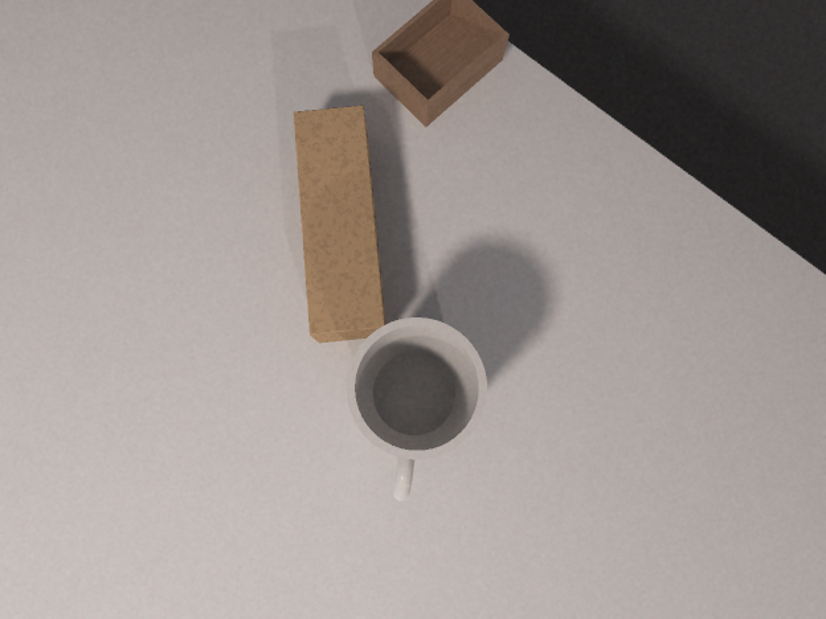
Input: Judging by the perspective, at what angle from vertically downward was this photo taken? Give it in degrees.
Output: approximately 10 degrees
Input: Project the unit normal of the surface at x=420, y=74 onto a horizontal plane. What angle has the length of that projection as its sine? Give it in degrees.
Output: approximately 0 degrees
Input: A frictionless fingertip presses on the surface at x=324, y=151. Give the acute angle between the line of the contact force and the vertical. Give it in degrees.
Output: approximately 0 degrees
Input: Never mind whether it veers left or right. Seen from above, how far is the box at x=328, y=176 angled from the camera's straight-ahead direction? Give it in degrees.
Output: approximately 11 degrees
